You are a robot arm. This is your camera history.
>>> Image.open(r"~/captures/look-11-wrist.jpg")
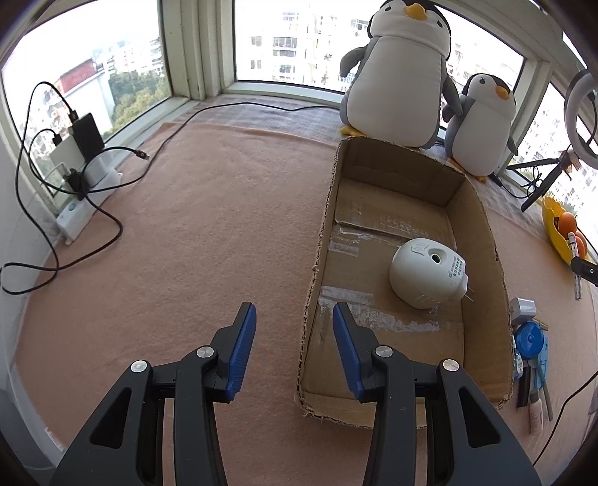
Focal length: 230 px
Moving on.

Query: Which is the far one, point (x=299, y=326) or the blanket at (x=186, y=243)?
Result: The blanket at (x=186, y=243).
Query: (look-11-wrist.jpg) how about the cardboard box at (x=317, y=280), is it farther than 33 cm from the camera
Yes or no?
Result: No.
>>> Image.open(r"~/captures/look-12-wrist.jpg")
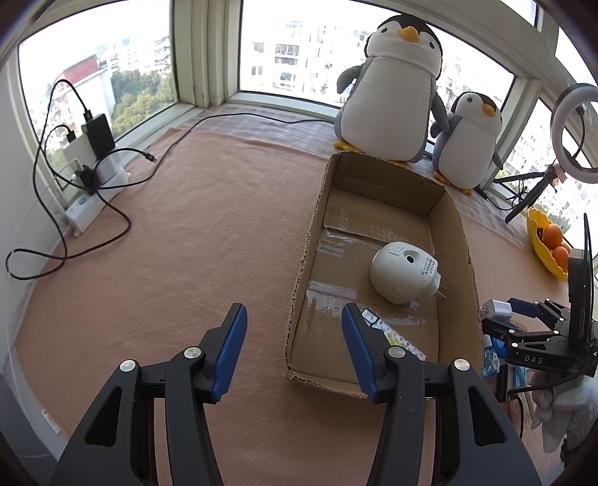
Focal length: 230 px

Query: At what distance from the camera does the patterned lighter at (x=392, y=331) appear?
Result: Roughly 18.8 cm.
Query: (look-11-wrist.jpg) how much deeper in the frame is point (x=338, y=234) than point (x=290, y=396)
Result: Roughly 7.6 cm.
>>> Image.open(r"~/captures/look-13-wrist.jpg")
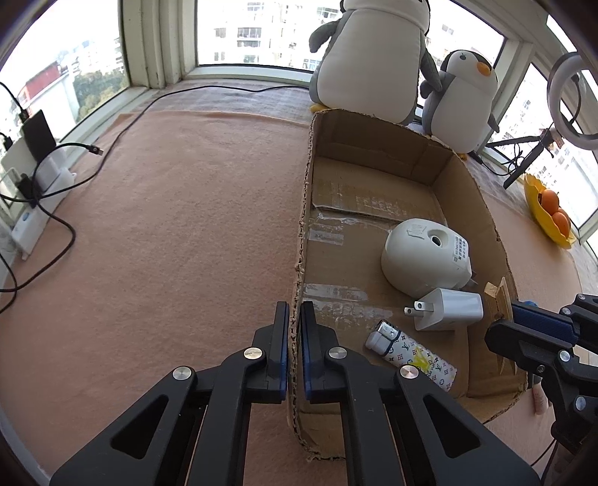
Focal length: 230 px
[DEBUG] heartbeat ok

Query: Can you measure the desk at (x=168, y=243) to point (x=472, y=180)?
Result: Roughly 29.0 cm.
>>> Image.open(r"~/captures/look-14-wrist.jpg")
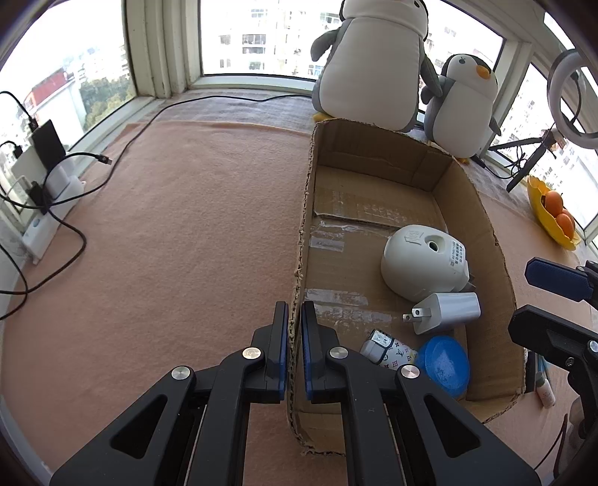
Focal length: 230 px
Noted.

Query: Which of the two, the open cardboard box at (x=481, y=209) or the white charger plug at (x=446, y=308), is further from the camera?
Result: The open cardboard box.
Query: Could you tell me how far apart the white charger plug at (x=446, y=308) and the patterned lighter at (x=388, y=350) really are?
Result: Roughly 4.8 cm.
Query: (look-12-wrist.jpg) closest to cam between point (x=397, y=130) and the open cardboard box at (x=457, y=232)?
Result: The open cardboard box at (x=457, y=232).
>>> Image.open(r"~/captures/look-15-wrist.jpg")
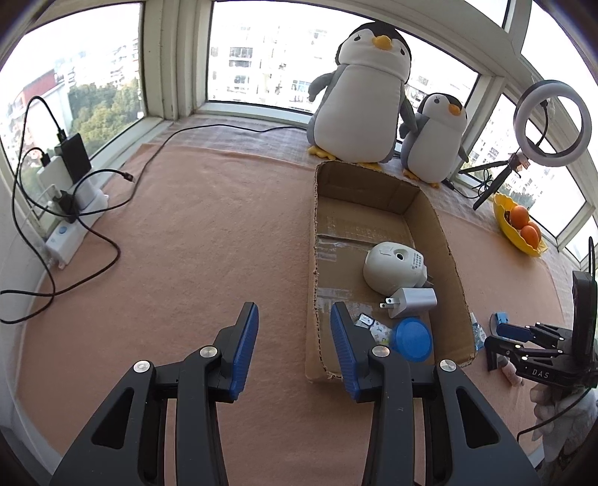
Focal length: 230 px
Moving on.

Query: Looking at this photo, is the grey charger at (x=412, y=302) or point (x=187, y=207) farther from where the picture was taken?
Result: Point (x=187, y=207).
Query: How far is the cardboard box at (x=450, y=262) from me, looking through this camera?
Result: Roughly 22.7 cm.
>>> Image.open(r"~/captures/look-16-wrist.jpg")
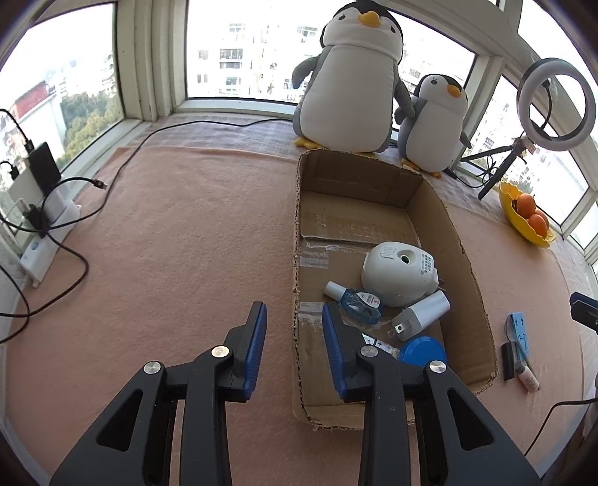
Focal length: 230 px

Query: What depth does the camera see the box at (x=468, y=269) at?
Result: Roughly 17.5 cm.
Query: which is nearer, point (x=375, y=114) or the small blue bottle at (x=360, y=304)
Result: The small blue bottle at (x=360, y=304).
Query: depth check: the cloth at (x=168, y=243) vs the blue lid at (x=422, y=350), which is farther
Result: The cloth.
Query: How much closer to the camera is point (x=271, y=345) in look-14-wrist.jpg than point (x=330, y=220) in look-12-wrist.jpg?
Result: 18.4 cm.
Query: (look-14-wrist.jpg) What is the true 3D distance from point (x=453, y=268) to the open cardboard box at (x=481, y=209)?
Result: Roughly 9.0 cm.
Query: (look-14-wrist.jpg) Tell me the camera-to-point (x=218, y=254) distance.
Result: Roughly 18.3 cm.
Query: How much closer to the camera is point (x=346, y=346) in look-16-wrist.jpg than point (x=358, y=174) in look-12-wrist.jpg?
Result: 20.6 cm.
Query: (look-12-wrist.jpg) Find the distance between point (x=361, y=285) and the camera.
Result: Roughly 22.7 cm.
